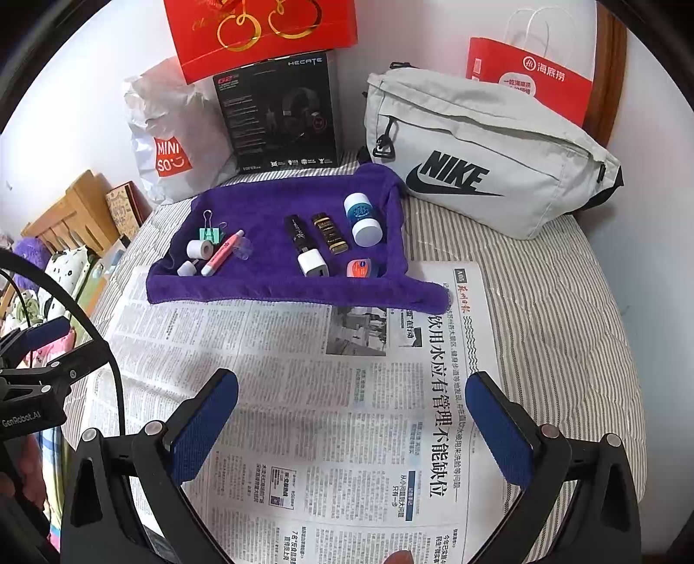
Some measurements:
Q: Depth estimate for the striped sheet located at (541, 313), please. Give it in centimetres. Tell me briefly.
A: The z-distance from the camera to the striped sheet located at (541, 313) is 26.9 cm.
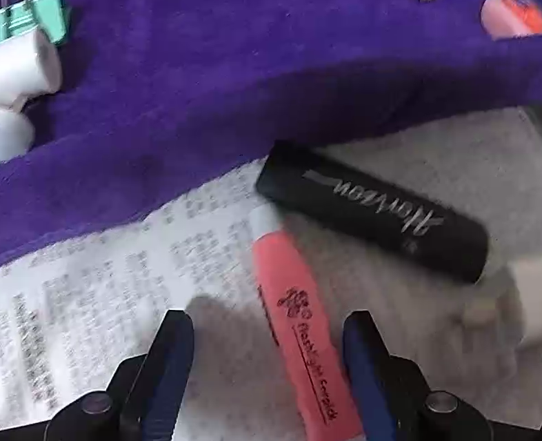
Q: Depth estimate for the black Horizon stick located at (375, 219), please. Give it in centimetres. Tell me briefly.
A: The z-distance from the camera to the black Horizon stick located at (375, 219) is 13.0 cm.
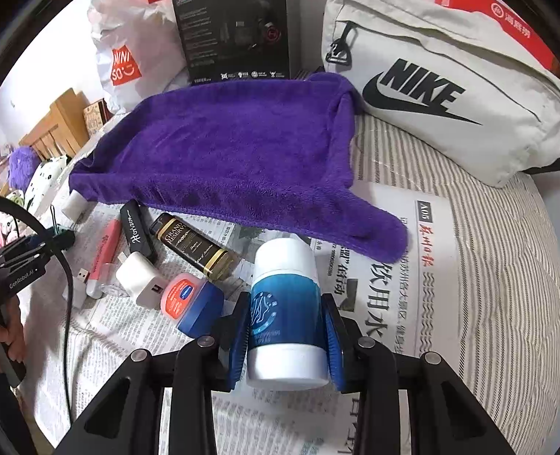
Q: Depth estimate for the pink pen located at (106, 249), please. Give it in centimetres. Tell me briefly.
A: The z-distance from the camera to the pink pen located at (106, 249) is 15.9 cm.
